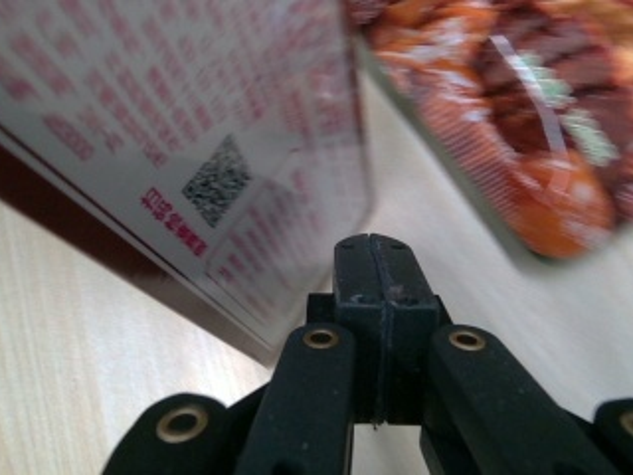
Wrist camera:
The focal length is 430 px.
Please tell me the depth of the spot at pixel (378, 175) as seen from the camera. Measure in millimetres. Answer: 140
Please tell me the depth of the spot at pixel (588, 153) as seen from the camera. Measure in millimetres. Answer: 123
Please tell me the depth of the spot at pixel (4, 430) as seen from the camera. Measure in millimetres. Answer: 127
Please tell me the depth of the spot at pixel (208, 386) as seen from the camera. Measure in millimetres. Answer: 122
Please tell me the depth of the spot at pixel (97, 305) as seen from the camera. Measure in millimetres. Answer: 138
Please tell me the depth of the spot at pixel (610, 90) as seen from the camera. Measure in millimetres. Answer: 127
